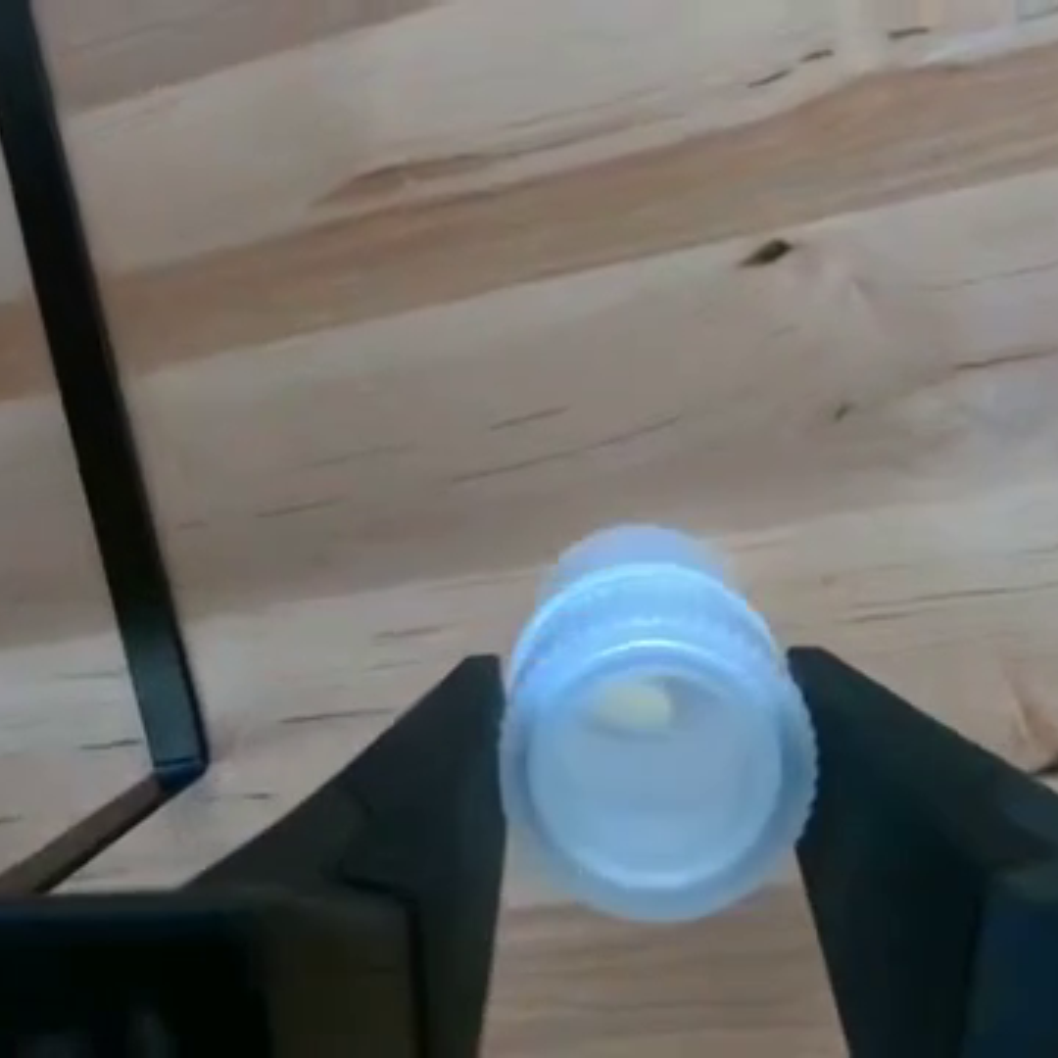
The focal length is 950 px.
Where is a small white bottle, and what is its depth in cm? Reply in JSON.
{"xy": [653, 739], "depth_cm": 8.4}
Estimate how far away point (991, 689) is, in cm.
14.6
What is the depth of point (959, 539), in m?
0.14
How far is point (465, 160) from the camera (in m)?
0.15
